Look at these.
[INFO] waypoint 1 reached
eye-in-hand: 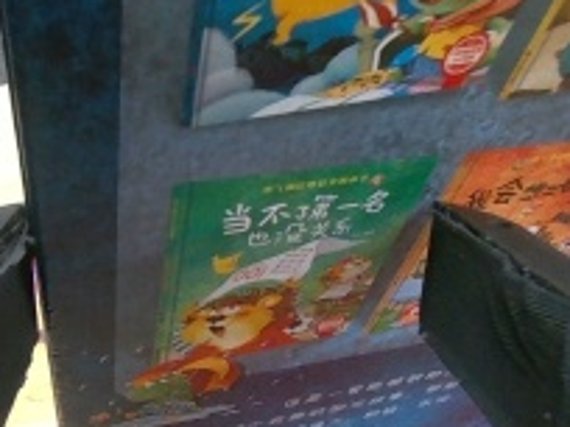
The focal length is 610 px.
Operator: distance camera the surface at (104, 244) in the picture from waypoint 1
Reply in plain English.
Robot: It's roughly 0.084 metres from the lens.
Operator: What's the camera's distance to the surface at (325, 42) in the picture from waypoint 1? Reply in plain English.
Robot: Roughly 0.074 metres from the viewpoint.
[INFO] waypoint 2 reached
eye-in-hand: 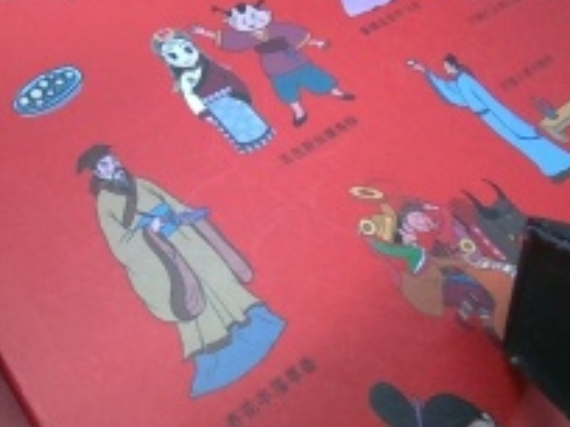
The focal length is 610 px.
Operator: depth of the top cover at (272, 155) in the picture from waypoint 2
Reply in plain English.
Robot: I'd say 0.104 metres.
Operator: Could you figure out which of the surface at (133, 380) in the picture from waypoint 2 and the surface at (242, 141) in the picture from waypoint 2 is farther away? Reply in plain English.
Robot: That would be the surface at (242, 141) in the picture from waypoint 2.
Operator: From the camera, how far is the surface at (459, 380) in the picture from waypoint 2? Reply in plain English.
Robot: About 0.094 metres.
